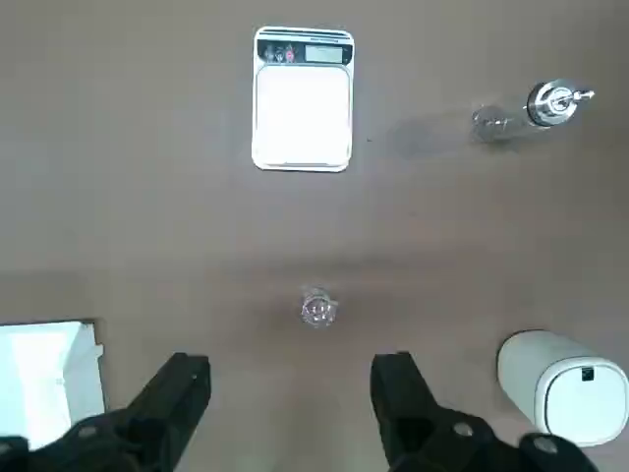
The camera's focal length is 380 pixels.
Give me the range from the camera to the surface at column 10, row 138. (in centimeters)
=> Around 57.2 centimeters.
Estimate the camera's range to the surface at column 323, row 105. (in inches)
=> About 22.3 inches from the camera.
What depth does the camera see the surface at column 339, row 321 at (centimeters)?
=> That's 64.0 centimeters.
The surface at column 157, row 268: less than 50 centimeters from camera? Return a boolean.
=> false
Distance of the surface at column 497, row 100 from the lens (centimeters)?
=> Maybe 60.0 centimeters.
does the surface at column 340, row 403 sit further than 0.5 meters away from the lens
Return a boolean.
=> true
